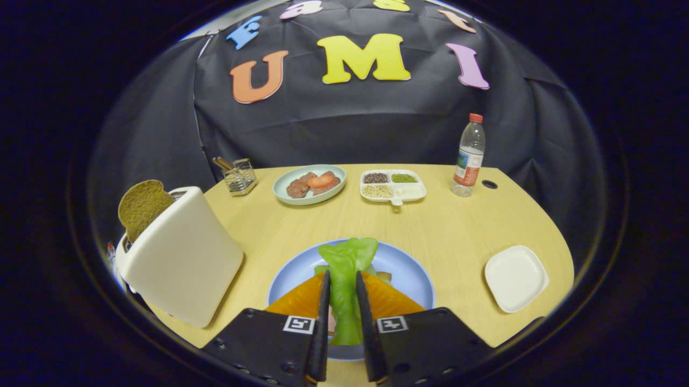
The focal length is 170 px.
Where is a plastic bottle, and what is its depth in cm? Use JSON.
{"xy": [472, 143], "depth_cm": 29.5}
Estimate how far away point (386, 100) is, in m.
0.57
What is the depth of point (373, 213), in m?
0.36
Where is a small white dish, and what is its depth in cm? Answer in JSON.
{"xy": [319, 168], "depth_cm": 54.6}
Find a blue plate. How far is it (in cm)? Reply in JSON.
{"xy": [393, 261], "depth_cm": 21.7}
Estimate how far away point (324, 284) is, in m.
0.12
